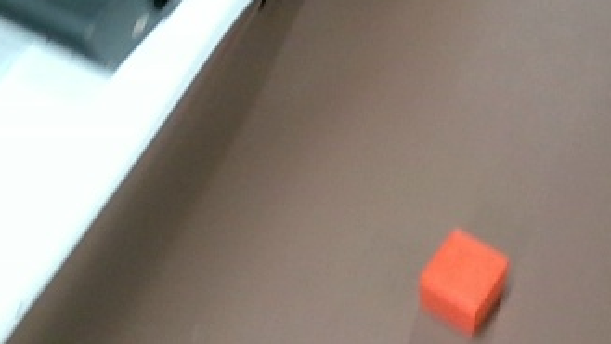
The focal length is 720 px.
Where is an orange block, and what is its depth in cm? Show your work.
Location: (463, 279)
Edges: (441, 316), (486, 245)
Span in the image = √((486 − 441)² + (316 − 245)²) = 84 px
Physical span ≈ 6.3 cm
Distance from the camera = focal length × physical span / span in the image = 720 × 6.3 / 84 = 54.0 cm
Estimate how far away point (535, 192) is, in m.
0.61
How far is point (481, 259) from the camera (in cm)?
54.1
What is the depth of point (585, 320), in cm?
55.9
